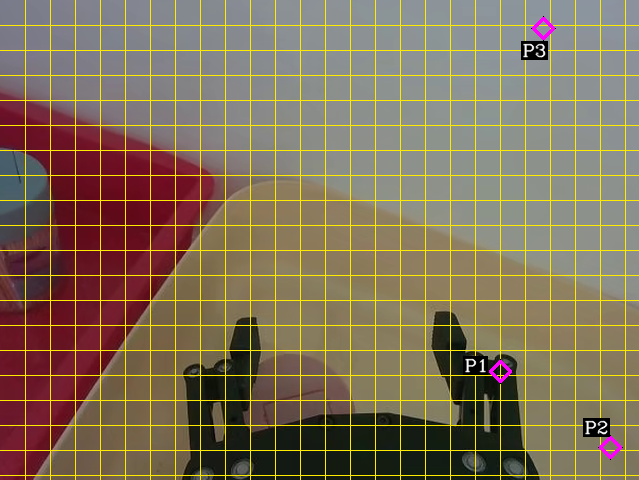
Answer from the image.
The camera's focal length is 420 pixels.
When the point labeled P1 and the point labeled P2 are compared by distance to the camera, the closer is the point labeled P1.
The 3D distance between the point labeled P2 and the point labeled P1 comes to 225 mm.
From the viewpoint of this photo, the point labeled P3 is 188 mm away.
